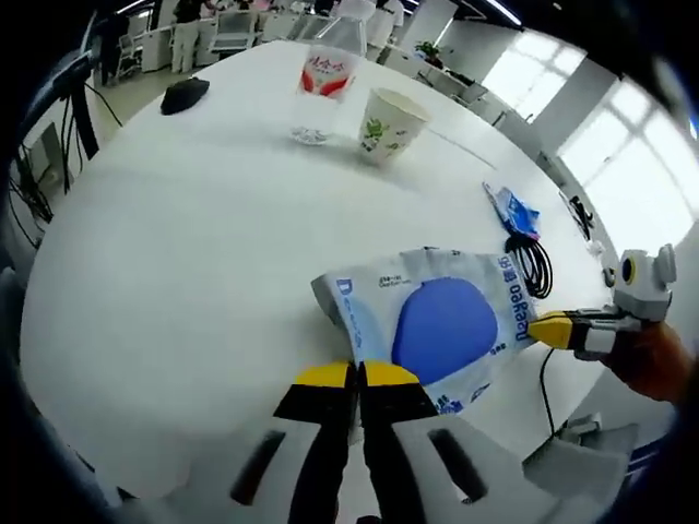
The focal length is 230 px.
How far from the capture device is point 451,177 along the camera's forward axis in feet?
1.061

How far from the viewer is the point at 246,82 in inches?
11.06

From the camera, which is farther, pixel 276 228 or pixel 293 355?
pixel 276 228

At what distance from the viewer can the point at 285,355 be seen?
0.131 meters

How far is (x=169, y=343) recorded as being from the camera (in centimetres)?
10.4

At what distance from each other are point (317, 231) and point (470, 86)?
3348 mm

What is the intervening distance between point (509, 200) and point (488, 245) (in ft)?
0.456

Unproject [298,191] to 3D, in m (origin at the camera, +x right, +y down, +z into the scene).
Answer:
(-0.053, -0.063, 0.197)

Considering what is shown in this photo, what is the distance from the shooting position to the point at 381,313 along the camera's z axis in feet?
0.464

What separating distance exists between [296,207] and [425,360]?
0.155 m

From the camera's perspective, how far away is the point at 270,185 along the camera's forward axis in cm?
19.0

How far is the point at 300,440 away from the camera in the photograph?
0.051m

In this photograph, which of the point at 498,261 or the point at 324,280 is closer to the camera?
the point at 324,280

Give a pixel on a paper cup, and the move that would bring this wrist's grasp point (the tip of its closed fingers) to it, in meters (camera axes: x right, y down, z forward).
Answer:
[389, 122], offset (0.036, -0.192, 0.080)

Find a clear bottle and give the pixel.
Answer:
(324, 82)

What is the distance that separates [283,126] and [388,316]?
0.820ft

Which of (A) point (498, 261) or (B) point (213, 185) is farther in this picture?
(A) point (498, 261)

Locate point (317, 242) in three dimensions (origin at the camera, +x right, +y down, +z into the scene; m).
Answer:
(-0.031, -0.014, 0.179)

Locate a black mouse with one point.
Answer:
[186, 96]

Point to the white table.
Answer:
(197, 251)

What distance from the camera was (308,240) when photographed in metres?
0.177
